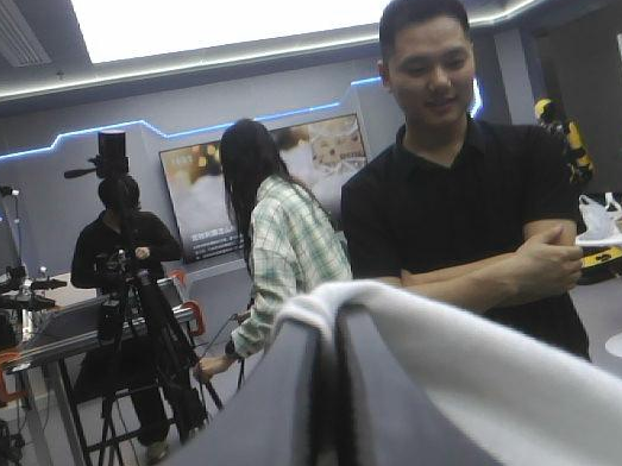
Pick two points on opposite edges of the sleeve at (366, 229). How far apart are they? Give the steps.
Actual span ≈ 8.2 cm
Edges: (345, 234), (387, 225)
Apparent span = √((387 - 345)² + (234 - 225)²) = 43 px
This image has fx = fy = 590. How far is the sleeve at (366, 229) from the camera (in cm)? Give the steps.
Distance from the camera = focal length · actual span / apparent span = 590 · 8.2 / 43 = 112.5 cm
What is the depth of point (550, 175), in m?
1.025
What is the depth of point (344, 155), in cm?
511.4
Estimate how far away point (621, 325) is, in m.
3.860
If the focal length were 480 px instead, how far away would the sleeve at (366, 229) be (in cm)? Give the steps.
Distance from the camera = focal length · actual span / apparent span = 480 · 8.2 / 43 = 91.5 cm
